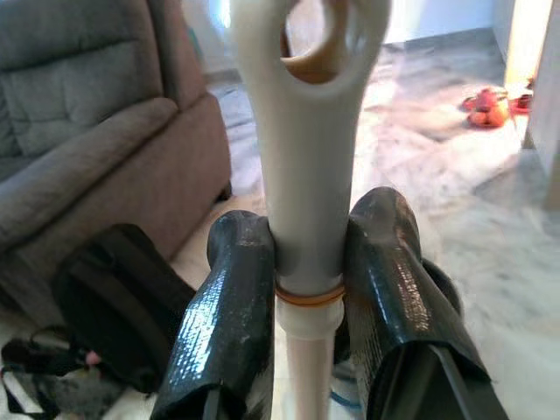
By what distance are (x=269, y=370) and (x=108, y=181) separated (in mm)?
970

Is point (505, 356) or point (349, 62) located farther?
point (505, 356)

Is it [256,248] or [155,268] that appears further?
[155,268]

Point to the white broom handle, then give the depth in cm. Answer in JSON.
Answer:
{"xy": [304, 166], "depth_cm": 7.4}

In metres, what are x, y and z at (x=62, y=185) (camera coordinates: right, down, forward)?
(-0.513, -0.056, 0.836)

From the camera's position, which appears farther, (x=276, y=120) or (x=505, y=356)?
(x=505, y=356)

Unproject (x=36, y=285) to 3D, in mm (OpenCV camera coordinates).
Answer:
(-567, 177, 825)

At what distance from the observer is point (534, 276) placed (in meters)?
0.920

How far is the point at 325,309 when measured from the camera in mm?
103

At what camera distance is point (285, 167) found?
2.96 inches

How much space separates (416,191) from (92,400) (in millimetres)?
1189

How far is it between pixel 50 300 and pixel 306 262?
0.957m

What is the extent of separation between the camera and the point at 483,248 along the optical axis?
103.6 centimetres

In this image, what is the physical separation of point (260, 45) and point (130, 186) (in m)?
1.002

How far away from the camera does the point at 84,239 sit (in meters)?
0.870

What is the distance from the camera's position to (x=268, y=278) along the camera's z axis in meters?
0.069

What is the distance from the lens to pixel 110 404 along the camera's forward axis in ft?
2.982

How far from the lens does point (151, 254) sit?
970 mm
